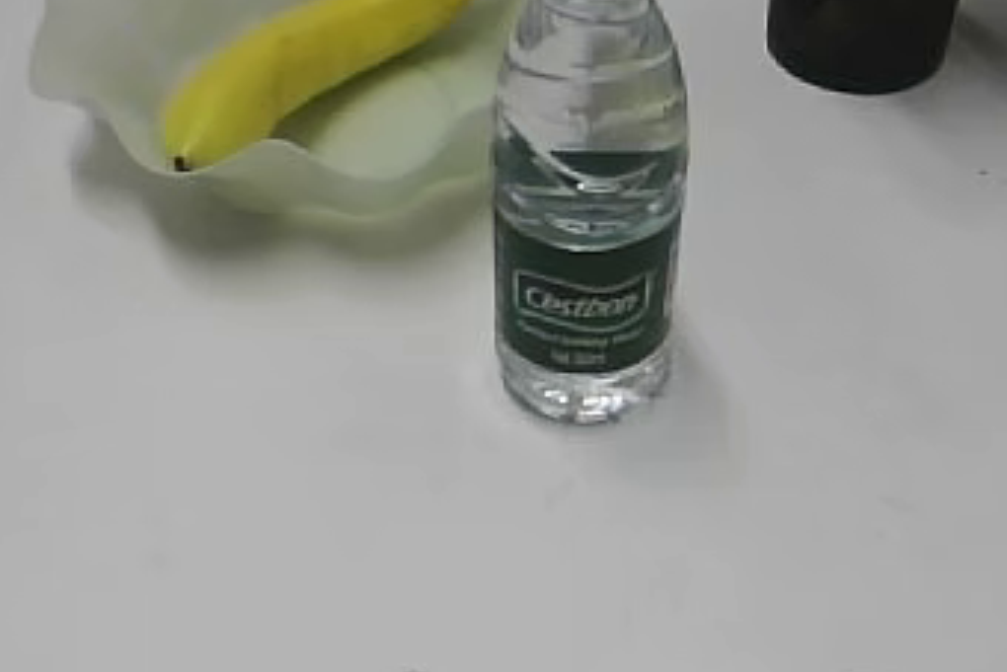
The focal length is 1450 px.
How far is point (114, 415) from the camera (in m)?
0.472
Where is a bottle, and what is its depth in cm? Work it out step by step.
Pixel: (587, 111)
Opposite edges: (496, 148), (685, 148)
Apparent size = 685 − 496 = 189 px
Physical size ≈ 5.3 cm
Depth = focal length × physical size / apparent size = 1450 × 5.3 / 189 = 40.7 cm
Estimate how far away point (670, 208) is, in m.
0.421
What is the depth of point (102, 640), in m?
0.413
